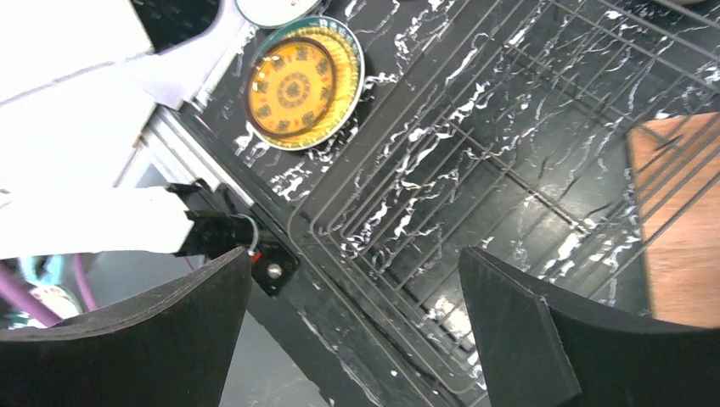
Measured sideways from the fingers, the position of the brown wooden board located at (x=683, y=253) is 30.6 cm to the right.
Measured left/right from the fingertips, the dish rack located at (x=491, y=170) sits 15.8 cm to the right.
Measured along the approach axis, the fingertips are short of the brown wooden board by 10.0 cm.
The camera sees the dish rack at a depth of 43.2 cm.
